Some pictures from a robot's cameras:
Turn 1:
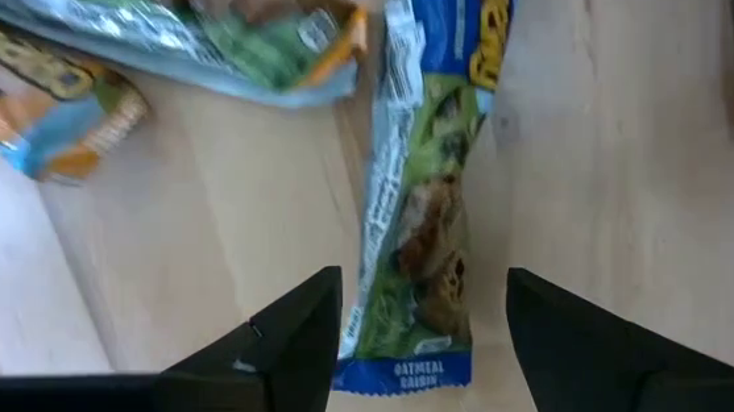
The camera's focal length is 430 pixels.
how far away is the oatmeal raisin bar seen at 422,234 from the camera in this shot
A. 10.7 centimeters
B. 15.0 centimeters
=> A.
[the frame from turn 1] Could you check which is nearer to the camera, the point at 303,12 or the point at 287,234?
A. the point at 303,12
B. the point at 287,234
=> A.
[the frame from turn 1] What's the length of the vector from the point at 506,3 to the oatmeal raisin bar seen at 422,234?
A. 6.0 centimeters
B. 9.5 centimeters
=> A.
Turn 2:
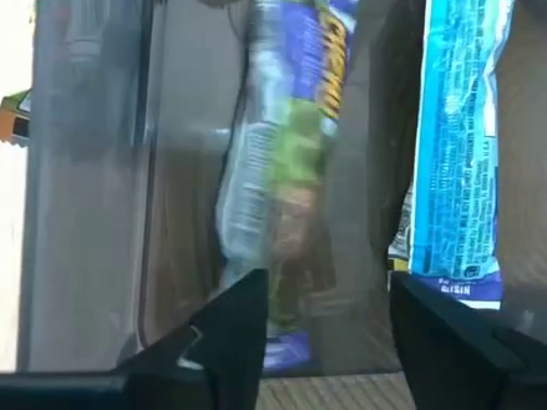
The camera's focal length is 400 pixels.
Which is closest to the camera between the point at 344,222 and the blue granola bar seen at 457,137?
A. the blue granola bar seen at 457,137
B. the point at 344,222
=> A.
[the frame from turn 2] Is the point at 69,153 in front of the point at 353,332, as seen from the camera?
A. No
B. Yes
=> B.
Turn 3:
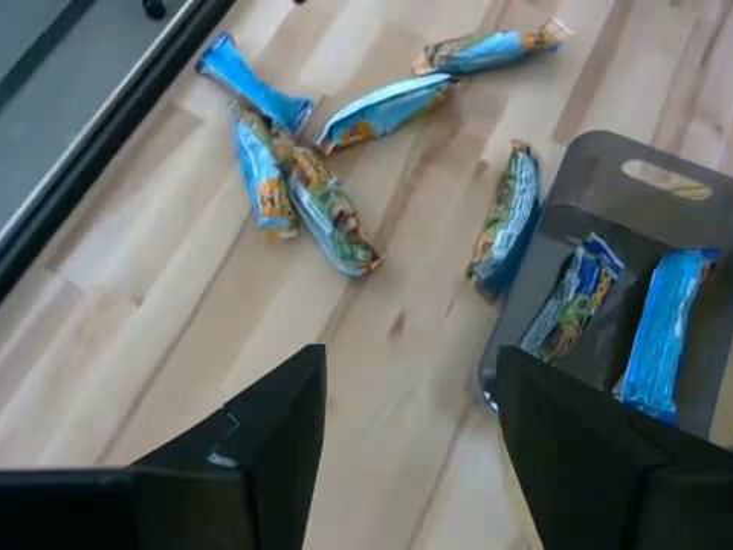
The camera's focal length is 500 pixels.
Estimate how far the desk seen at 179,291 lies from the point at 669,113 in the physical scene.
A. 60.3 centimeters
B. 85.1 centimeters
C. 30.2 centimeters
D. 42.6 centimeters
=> D.
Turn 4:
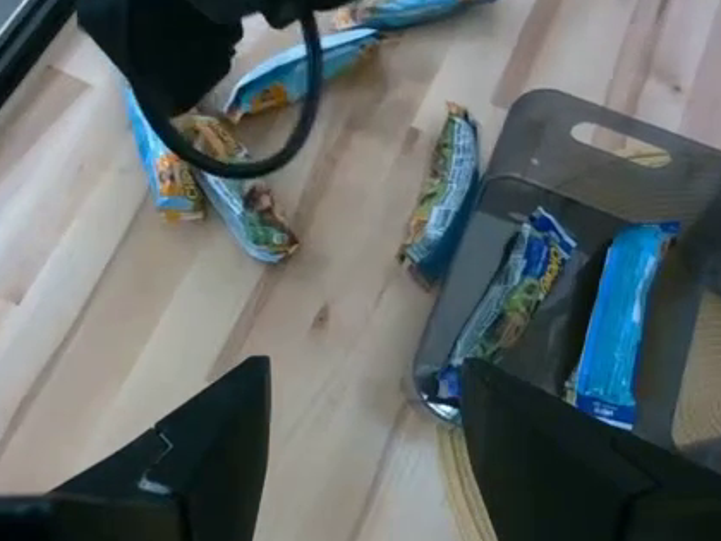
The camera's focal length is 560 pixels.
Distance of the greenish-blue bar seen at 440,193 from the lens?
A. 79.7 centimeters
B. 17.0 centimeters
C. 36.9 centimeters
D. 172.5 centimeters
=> C.
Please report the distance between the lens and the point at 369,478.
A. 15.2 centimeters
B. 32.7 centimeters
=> B.
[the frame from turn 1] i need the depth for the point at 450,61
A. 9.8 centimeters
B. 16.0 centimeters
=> A.
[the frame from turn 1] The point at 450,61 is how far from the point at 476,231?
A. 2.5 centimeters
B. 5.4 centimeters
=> B.
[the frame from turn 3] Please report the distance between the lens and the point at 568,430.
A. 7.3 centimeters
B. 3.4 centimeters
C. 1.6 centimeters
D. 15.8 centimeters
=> A.
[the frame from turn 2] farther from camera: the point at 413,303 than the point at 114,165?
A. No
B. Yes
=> A.
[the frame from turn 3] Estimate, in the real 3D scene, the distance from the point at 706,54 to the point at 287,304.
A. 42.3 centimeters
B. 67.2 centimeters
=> A.
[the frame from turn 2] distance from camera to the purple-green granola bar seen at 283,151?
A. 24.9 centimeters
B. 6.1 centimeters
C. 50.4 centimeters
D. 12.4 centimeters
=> D.
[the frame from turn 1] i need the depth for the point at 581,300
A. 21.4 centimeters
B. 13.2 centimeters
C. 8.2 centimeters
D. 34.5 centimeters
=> C.
